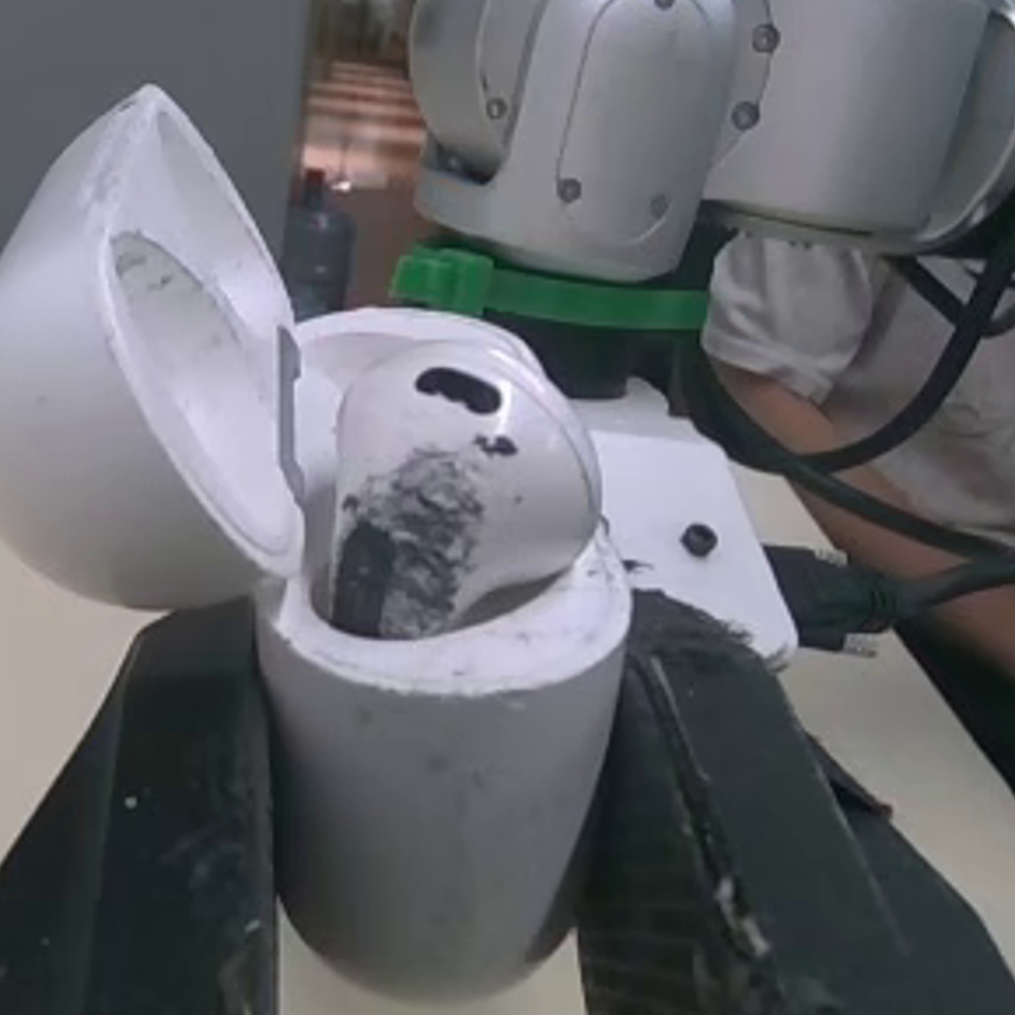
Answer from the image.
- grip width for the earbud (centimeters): 1.4
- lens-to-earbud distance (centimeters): 7.4
